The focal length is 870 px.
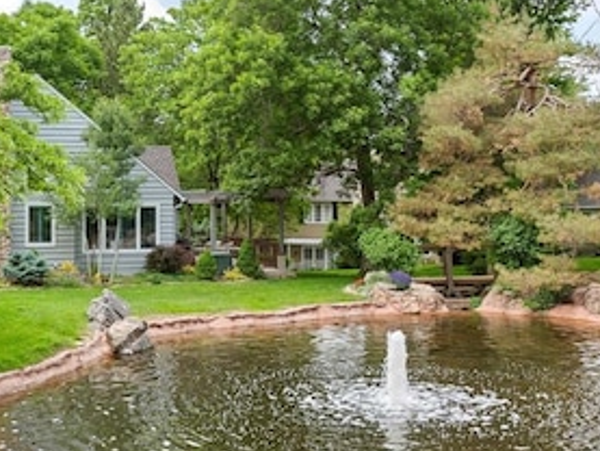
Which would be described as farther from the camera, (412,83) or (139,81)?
(139,81)

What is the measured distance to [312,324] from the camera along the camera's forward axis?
2286 cm

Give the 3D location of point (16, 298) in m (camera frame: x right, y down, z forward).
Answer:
(-7.61, 1.96, 22.73)

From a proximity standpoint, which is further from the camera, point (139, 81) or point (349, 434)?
point (139, 81)

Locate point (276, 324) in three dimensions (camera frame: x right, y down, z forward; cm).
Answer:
(-65, 252, 2257)

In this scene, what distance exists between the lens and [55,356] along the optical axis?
16018 mm

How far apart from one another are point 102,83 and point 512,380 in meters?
37.7

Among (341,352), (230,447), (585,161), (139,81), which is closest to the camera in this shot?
(230,447)

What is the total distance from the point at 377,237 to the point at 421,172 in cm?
319

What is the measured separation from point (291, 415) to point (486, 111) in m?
17.9

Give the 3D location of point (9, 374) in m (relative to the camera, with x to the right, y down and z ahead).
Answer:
(-4.94, 2.54, 14.46)

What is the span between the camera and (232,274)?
99.2 feet

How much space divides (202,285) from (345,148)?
7596 millimetres

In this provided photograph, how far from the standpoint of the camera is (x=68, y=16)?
46238 mm

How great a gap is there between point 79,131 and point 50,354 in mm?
15154

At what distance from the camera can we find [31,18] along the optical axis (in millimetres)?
45812

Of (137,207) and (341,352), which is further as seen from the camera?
(137,207)

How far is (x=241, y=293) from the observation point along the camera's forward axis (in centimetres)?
2578

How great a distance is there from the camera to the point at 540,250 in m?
26.9

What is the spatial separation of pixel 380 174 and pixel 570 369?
15578mm

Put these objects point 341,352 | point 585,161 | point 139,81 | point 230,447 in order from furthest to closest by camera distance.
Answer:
point 139,81
point 585,161
point 341,352
point 230,447

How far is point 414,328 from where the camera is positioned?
870 inches

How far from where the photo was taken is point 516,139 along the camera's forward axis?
26513mm
